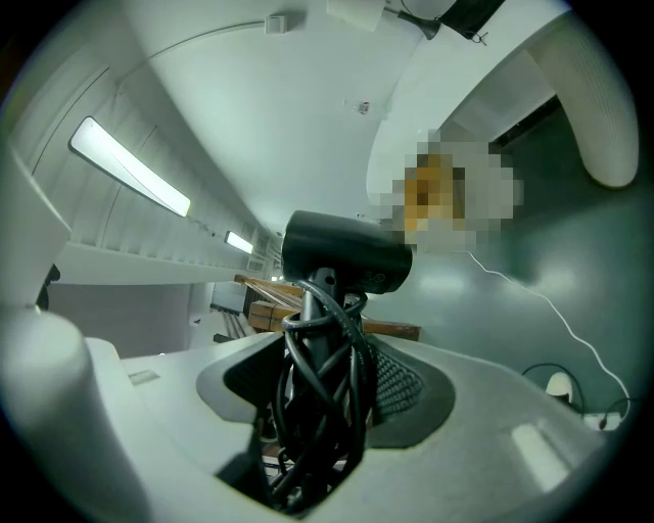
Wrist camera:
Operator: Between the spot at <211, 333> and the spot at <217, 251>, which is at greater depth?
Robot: The spot at <211, 333>.
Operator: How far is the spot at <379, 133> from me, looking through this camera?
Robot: 26.7 inches.
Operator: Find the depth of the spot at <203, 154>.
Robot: 45.1 inches.
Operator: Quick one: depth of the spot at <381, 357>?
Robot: 3.2 inches.
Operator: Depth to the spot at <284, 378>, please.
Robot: 3.6 inches.
